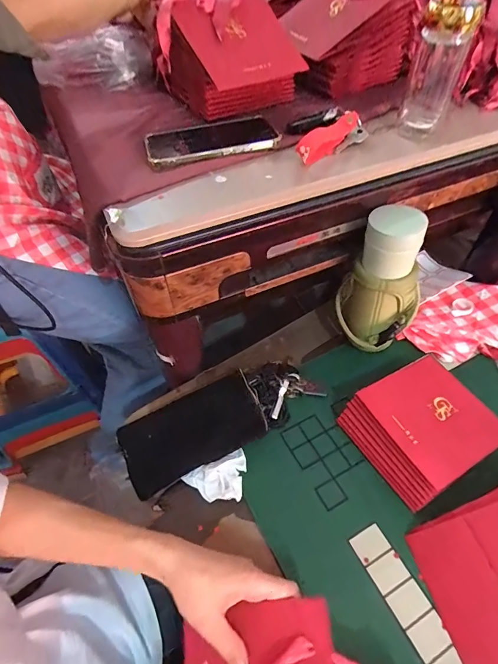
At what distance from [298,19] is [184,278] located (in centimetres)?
46.5

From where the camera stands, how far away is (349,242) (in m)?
0.49

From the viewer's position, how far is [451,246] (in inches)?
27.49

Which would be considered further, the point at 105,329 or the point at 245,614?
the point at 105,329

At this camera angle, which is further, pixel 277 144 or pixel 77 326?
pixel 77 326

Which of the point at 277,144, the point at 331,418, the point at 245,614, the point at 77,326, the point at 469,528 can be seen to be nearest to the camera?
the point at 245,614

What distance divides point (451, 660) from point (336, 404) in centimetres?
29.0

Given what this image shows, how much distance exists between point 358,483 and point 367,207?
1.146ft

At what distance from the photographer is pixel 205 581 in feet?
1.13

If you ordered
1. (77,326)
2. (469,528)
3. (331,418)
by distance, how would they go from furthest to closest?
(77,326) > (331,418) > (469,528)

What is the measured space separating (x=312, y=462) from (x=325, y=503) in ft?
0.17

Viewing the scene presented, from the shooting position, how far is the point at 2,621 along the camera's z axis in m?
0.34

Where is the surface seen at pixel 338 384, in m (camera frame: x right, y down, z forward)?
(0.136, 0.080, 0.559)

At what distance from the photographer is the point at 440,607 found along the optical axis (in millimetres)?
386

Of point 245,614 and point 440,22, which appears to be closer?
point 245,614

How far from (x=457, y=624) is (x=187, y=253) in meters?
0.47

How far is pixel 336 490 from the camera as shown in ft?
1.53

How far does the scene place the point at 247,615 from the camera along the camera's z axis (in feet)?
1.13

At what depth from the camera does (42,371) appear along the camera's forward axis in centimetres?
117.5

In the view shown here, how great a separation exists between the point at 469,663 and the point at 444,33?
64.3 centimetres

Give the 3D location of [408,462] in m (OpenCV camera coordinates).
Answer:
(0.195, 0.159, 0.452)

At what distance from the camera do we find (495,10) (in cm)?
50.5

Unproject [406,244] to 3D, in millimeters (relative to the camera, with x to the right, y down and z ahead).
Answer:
(184, -103, 433)
